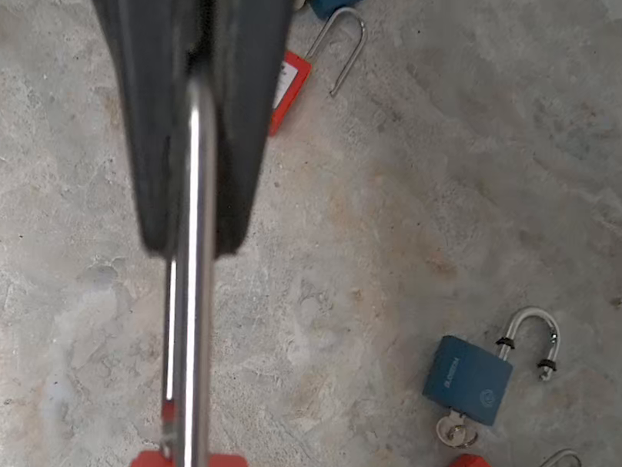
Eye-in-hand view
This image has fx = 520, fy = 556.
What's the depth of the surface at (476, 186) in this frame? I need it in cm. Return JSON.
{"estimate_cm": 40.7}

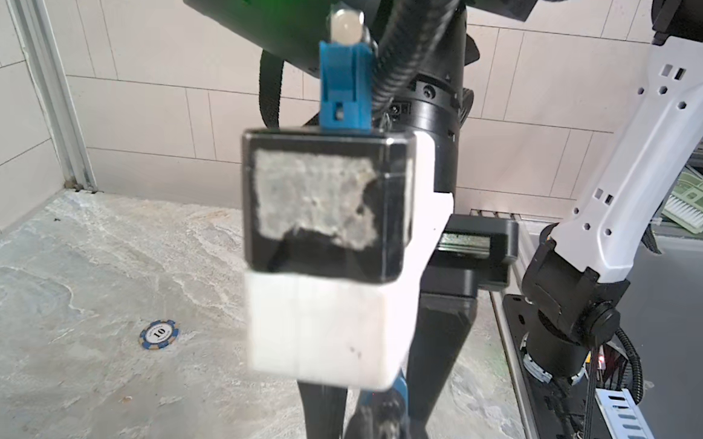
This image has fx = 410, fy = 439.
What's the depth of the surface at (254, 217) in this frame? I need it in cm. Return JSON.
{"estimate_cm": 7.5}

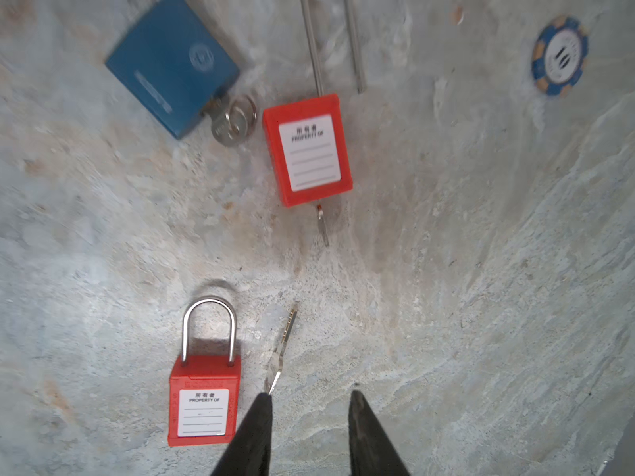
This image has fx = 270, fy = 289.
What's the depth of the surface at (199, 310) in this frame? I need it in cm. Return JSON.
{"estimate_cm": 15.8}

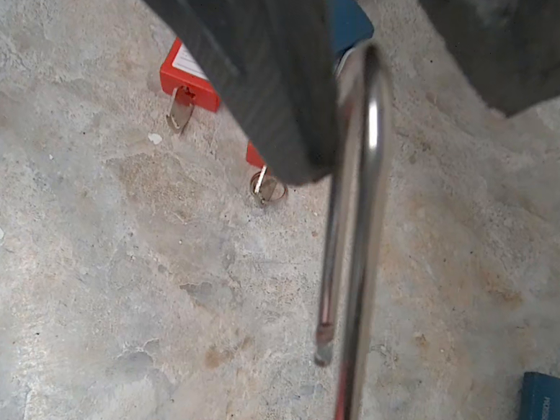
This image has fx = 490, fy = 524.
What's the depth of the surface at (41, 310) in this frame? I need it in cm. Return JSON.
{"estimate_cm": 27.0}

